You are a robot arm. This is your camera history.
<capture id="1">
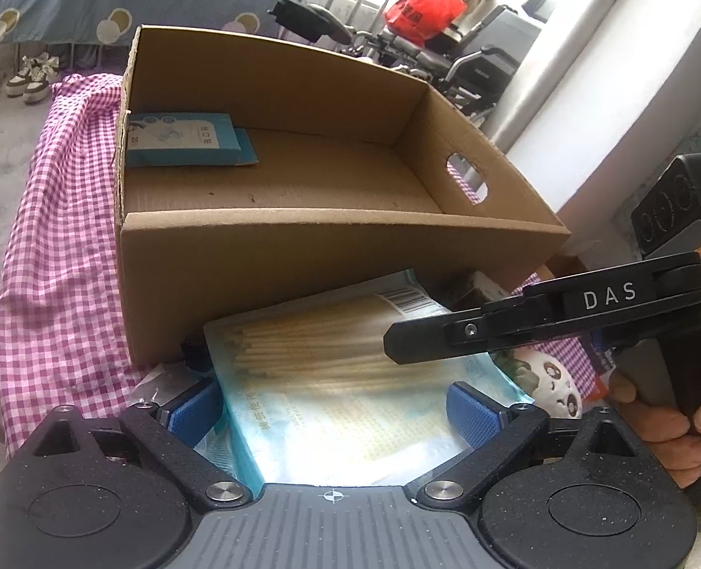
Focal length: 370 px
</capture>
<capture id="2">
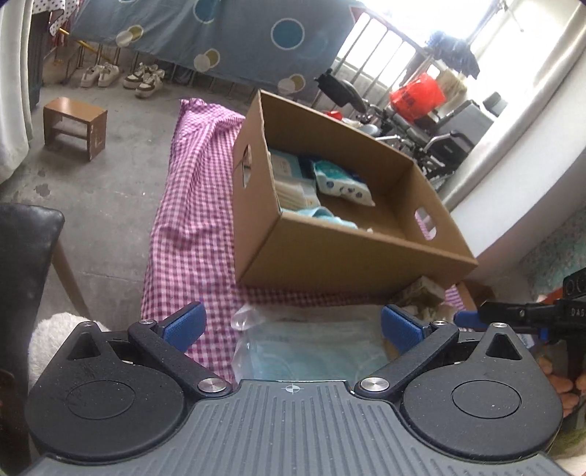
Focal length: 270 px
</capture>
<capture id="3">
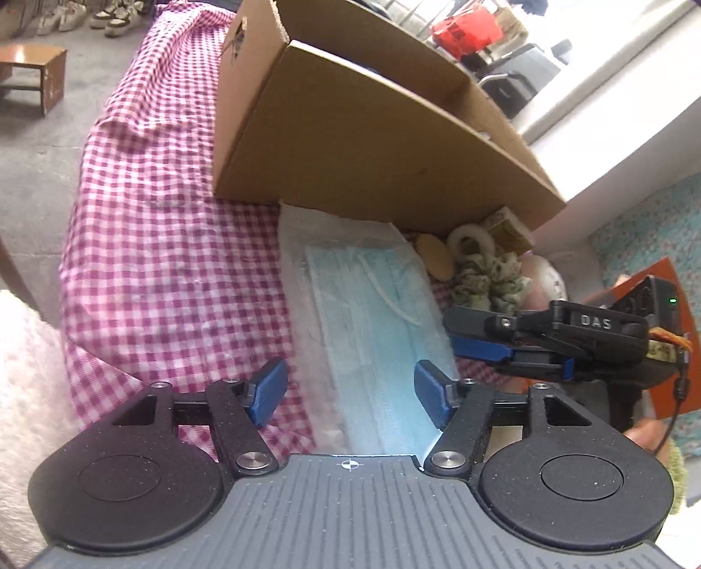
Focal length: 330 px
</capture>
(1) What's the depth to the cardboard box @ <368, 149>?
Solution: 7.7 in
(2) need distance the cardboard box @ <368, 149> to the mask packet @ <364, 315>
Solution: 4.3 in
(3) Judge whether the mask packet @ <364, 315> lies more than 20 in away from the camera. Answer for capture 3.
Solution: No
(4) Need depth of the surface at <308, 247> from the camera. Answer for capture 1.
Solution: 6.5 in
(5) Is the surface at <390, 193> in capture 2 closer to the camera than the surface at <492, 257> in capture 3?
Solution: No
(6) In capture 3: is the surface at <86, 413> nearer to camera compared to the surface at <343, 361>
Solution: Yes
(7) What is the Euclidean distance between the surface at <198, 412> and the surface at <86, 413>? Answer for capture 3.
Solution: 3.1 in
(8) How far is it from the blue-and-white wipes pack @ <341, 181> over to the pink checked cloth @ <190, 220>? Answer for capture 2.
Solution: 9.8 in
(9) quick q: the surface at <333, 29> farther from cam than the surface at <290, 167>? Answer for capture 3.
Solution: Yes
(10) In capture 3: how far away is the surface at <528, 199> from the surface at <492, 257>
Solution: 3.2 in
